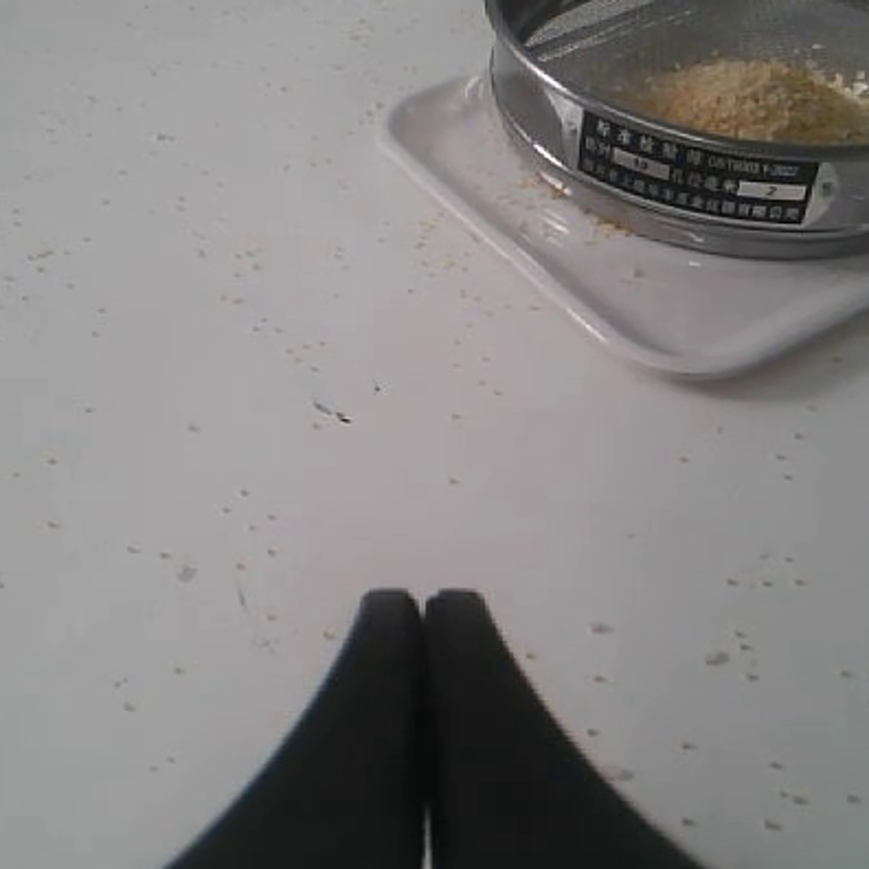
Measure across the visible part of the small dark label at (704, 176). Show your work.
Actual span ≈ 7.3 cm
Edge pixels: (581, 149), (808, 199)
Span in the image = √((808 − 581)² + (199 − 149)²) = 232 px
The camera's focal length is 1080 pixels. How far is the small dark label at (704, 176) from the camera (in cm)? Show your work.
Distance = focal length × actual span ÷ span in the image = 1080 × 7.3 ÷ 232 = 34.0 cm
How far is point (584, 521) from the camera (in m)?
0.285
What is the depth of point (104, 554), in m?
0.281
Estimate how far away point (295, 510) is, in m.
0.291
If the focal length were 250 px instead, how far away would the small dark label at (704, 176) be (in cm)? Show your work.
Distance = focal length × actual span ÷ span in the image = 250 × 7.3 ÷ 232 = 7.9 cm
